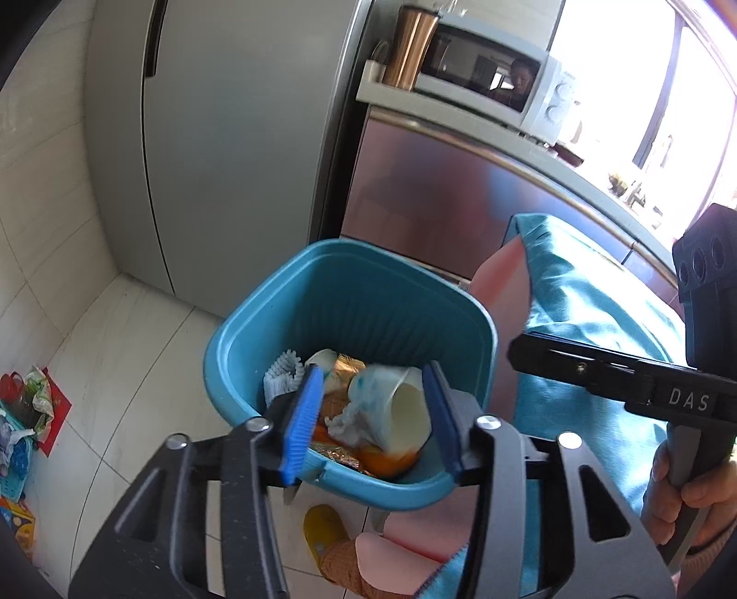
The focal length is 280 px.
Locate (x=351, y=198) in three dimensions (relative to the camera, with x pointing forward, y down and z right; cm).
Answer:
(61.1, -22.2, -4.6)

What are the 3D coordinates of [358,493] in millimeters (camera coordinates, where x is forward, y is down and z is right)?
(123, 102, -7)

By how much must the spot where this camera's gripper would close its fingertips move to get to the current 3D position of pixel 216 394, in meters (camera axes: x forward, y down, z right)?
(0.010, 0.021, -0.090)

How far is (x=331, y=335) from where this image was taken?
0.321 m

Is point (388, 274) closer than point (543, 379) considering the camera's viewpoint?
No

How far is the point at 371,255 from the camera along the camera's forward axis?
26.9cm

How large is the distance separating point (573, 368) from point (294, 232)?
0.578 metres

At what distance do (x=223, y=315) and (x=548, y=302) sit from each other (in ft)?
3.040

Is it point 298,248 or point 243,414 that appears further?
point 298,248

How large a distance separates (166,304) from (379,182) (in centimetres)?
91.8

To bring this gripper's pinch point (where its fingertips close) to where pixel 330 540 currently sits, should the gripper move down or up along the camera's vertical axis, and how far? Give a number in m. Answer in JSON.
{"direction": "down", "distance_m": 0.542}

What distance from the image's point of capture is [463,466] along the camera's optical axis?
6.5 cm

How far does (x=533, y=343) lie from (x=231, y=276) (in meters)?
0.767

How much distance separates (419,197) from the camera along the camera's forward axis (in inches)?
22.56

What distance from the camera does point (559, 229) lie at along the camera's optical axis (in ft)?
1.088

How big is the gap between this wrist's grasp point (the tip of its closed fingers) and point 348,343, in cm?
19.9

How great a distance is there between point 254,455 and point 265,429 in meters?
0.012

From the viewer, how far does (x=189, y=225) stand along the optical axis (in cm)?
62.6

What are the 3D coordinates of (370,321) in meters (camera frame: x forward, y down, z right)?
(0.304, 0.025, -0.002)

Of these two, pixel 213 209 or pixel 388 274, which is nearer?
pixel 388 274

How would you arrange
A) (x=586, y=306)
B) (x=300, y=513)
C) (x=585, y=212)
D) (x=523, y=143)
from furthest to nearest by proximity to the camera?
(x=300, y=513) → (x=585, y=212) → (x=523, y=143) → (x=586, y=306)

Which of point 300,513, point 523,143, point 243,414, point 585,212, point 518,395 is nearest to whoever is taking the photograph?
point 243,414

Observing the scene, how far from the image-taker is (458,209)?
57.1cm

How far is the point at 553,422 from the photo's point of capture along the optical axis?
12.8 cm

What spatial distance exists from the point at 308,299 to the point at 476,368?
0.170 meters

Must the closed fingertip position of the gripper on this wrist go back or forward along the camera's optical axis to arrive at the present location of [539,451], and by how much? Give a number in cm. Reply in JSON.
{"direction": "back", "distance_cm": 6.2}

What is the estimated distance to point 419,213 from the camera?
599 mm
